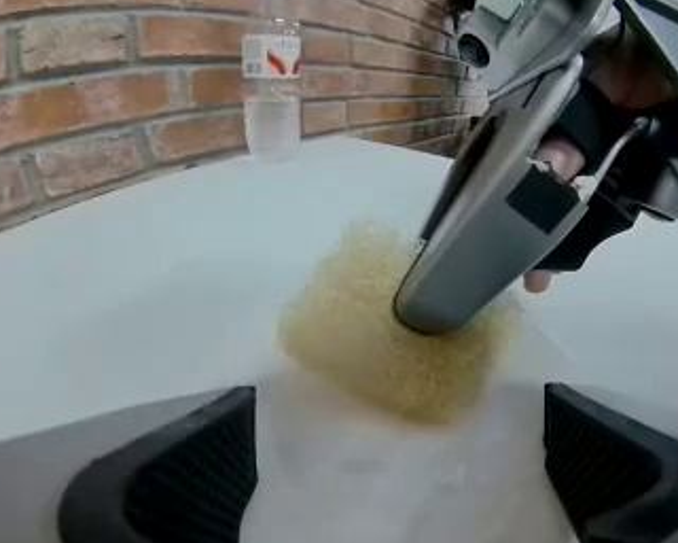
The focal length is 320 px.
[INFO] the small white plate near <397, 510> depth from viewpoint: 9.3 cm.
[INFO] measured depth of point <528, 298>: 17.7 cm.
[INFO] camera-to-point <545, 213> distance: 9.5 cm.
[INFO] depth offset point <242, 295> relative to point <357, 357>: 4.9 cm.
